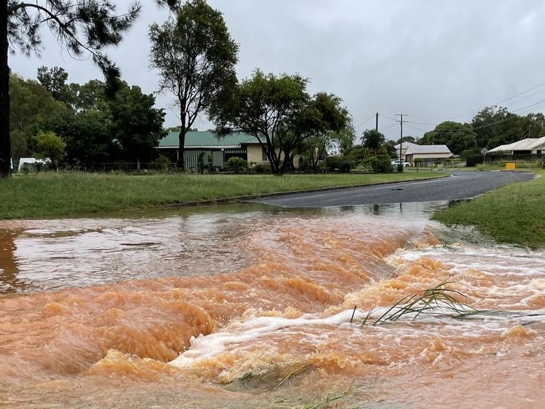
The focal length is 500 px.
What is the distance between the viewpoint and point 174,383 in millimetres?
3442

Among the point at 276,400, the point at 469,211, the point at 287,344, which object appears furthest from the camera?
the point at 469,211

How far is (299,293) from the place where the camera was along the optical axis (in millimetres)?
5986

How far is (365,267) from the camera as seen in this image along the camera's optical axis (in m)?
7.31

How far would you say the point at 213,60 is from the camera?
33.5 meters

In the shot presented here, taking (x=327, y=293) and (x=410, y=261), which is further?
(x=410, y=261)

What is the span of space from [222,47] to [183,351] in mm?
30925

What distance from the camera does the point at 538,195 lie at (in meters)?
14.2

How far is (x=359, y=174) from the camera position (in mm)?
41037

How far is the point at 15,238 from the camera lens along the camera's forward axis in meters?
9.53

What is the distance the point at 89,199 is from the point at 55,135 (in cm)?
3194

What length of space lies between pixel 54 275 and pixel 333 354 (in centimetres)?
409

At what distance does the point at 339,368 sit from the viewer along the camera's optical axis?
11.7 ft

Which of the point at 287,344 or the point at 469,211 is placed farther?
the point at 469,211

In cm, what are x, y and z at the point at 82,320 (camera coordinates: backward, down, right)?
(-457, 101, -164)

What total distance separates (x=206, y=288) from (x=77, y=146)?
39.4 m

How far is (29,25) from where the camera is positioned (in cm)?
2032

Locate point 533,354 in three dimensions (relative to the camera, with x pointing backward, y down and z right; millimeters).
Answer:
(-3720, 1166, 2024)

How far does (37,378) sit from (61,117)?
44.3m

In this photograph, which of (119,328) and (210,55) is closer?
(119,328)

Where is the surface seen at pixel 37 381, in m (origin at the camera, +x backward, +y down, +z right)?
(-3.44, 1.15, -1.52)

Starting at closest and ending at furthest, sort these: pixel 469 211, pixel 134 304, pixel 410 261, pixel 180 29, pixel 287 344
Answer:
pixel 287 344 < pixel 134 304 < pixel 410 261 < pixel 469 211 < pixel 180 29

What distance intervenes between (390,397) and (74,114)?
156 feet
